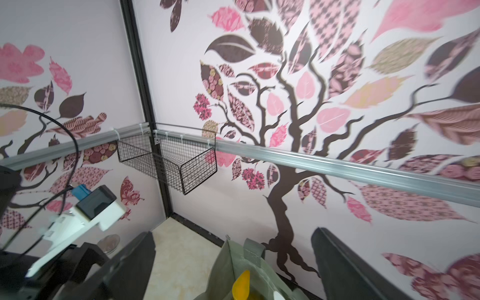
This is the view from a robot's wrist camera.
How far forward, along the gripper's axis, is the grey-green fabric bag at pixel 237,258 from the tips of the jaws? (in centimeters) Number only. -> 16
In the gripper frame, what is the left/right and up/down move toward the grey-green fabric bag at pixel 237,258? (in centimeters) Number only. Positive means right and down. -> 1, 28
